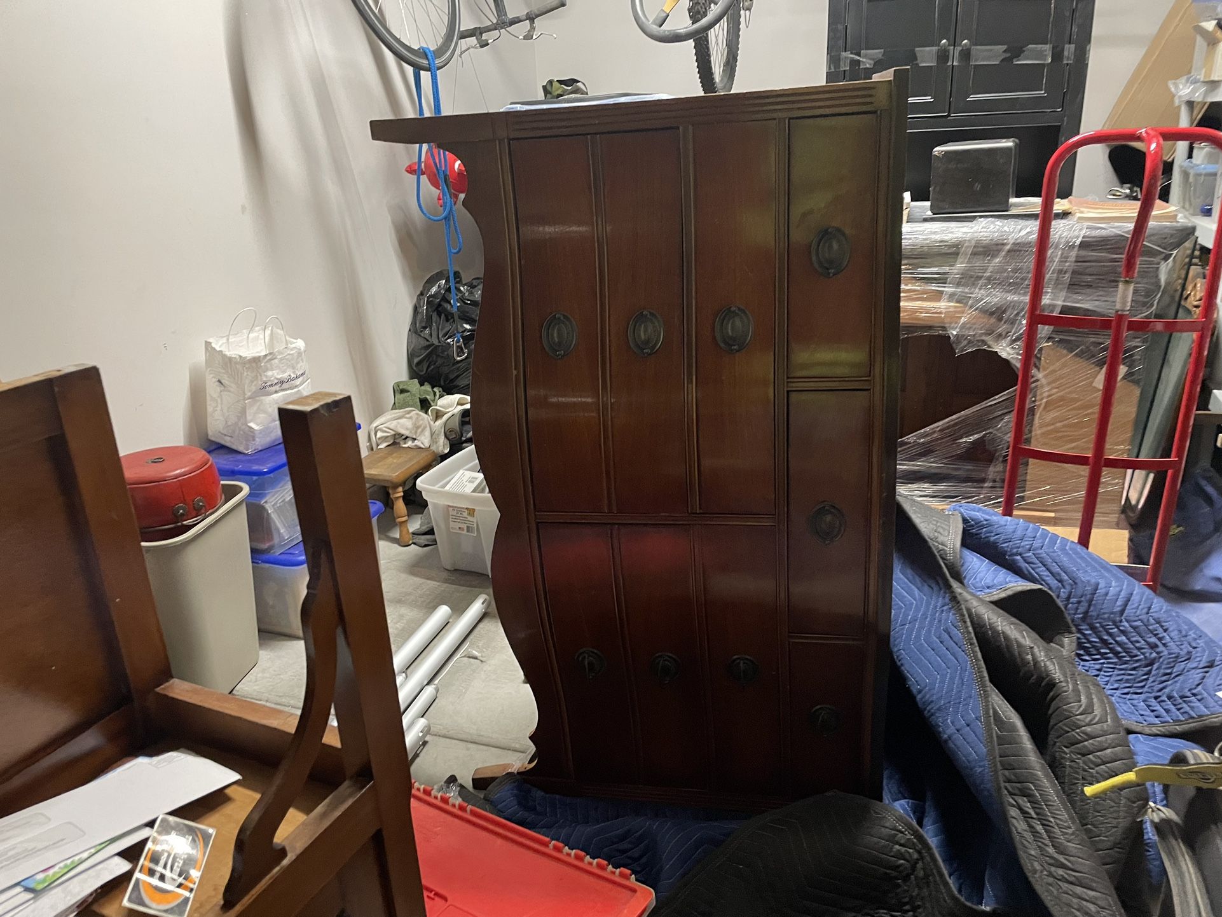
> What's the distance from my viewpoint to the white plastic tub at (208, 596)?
Close to 193.0 cm.
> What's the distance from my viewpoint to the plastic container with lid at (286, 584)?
Close to 216.3 cm.
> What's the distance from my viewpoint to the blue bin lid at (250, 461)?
Close to 213.3 cm.
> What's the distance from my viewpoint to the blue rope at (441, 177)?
Close to 268.7 cm.
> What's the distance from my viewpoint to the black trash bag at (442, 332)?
Close to 291.7 cm.
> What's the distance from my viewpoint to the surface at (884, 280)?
Close to 131.1 cm.
